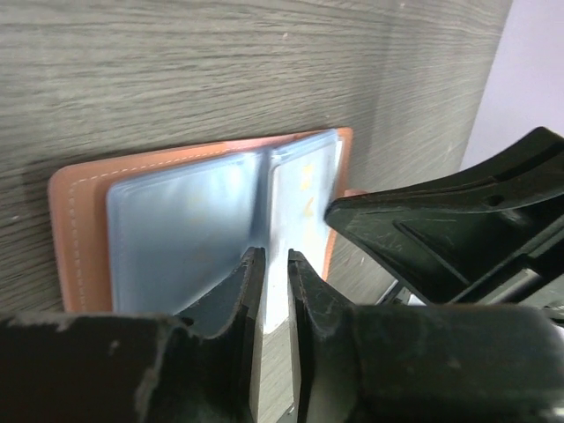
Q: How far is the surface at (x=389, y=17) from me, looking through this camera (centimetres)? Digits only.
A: 19.4
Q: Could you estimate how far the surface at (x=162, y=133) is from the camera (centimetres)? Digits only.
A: 10.4
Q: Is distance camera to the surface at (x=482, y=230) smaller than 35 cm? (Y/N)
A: Y.
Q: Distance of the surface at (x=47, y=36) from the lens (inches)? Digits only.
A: 2.9
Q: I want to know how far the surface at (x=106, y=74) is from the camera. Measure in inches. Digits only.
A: 3.4
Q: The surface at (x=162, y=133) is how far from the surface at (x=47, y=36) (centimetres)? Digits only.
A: 3.7
